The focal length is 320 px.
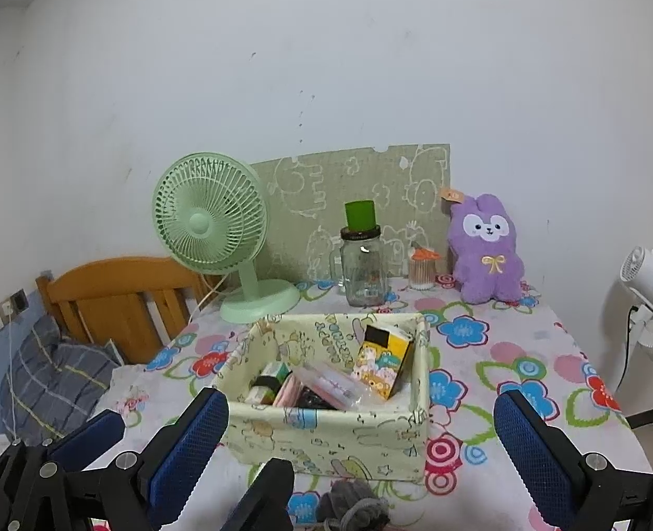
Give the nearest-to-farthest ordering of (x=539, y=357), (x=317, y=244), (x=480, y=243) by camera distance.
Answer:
(x=539, y=357)
(x=480, y=243)
(x=317, y=244)

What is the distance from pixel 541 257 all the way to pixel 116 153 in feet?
3.677

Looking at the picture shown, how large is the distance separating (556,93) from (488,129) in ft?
0.644

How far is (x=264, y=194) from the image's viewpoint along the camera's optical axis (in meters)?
0.497

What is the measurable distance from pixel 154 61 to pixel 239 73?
270mm

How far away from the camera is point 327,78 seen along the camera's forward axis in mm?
583

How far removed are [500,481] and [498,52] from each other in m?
0.728

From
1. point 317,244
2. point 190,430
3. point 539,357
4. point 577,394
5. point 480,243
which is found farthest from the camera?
point 317,244

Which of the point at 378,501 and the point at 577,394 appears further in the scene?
the point at 577,394

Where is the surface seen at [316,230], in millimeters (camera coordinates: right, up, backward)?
(-22, 76, -705)

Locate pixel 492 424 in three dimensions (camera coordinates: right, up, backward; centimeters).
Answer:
(17.4, -16.6, -27.7)

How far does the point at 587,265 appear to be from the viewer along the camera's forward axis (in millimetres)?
587

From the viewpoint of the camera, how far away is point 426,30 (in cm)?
50.5

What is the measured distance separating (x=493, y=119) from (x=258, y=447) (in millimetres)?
678

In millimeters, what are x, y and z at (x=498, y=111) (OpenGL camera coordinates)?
(337, 326, -536)

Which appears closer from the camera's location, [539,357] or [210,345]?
[539,357]

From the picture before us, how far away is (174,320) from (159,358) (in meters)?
0.348

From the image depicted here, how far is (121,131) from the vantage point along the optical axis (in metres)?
0.698

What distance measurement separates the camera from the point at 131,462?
62 mm

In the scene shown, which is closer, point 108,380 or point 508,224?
point 508,224

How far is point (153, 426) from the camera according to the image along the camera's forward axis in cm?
34.9

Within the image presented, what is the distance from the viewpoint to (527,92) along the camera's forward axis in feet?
1.651

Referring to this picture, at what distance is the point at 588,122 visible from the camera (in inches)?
19.03
